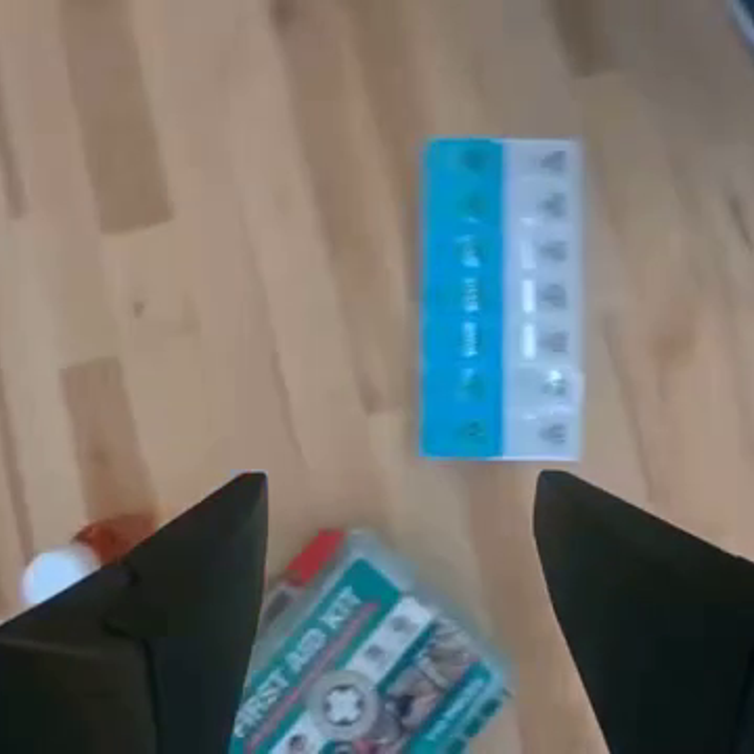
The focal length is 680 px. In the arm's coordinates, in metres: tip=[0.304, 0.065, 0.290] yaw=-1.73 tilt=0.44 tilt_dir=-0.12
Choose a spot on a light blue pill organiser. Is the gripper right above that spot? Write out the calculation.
Light blue pill organiser: at (497, 294)
Spot straight below the gripper: (366, 455)
Offset right in the image ≈ 0.075 m
Offset up in the image ≈ 0.091 m
Image right, in the arm's axes = (cos(yaw), sin(yaw)) = (cos(-1.73), sin(-1.73)) = (-0.159, -0.987)
Image up, in the arm's axes = (-sin(yaw), cos(yaw)) = (0.987, -0.159)
Move = offset right × image right + offset up × image up = 0.075 × (-0.159, -0.987) + 0.091 × (0.987, -0.159) = (0.078, -0.088) m
Goal = tip + move = (0.304, 0.065) + (0.078, -0.088) = (0.382, -0.023) m
Distance to move = √(0.078² + (-0.088)²) = 0.118 m
Lined up (within 0.02 m)? 0.118 ≥ 0.02, so no
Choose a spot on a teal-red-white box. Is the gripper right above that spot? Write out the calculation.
Teal-red-white box: at (367, 654)
Spot straight below the gripper: (366, 455)
Offset right in the image ≈ -0.001 m
Offset up in the image ≈ -0.103 m
Image right, in the arm's axes = (cos(yaw), sin(yaw)) = (cos(-1.73), sin(-1.73)) = (-0.159, -0.987)
Image up, in the arm's axes = (-sin(yaw), cos(yaw)) = (0.987, -0.159)
Move = offset right × image right + offset up × image up = -0.001 × (-0.159, -0.987) + (-0.103) × (0.987, -0.159) = (-0.102, 0.017) m
Goal = tip + move = (0.304, 0.065) + (-0.102, 0.017) = (0.202, 0.082) m
Distance to move = √((-0.102)² + 0.017²) = 0.103 m
Lined up (within 0.02 m)? 0.103 ≥ 0.02, so no
